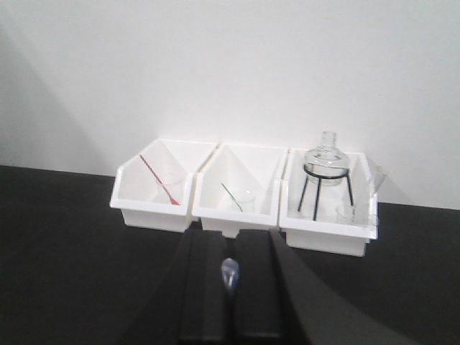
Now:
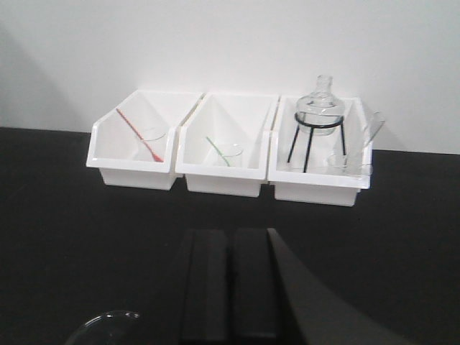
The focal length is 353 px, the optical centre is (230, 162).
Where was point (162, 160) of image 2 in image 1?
[179, 203]
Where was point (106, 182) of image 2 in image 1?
[126, 223]
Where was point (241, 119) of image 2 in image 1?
[253, 168]
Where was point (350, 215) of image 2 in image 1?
[360, 266]
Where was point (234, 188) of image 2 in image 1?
hidden
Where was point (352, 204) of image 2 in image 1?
[362, 254]
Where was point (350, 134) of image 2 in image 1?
[356, 186]
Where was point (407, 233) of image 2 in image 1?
[412, 283]
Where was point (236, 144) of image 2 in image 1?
[249, 191]
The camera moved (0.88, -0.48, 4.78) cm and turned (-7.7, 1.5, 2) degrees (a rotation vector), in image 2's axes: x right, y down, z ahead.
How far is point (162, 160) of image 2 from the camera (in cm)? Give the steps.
Match in image 1: (179, 203)
Lens distortion: small
Without the rotation = (179, 203) rotated by (7.7, -1.5, -2) degrees = (171, 157)
Parallax in x = 171 - 162 = 9 px, too small to triangulate
Depth ~ 69.4 cm
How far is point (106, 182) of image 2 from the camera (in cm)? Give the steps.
Match in image 1: (126, 223)
Lens distortion: small
Without the rotation = (126, 223) rotated by (7.7, -1.5, -2) degrees = (119, 179)
Parallax in x = 119 - 106 = 13 px
Pixels from centre = 119 - 230 = -111 px
Depth = (focal length * move right - pixels from centre * move ahead) / parallax = (353 * 0.88 - (-111) * 4.78) / 13 = (310.64 - (-530.58)) / 13 = 841.22 / 13 = 64.7 cm
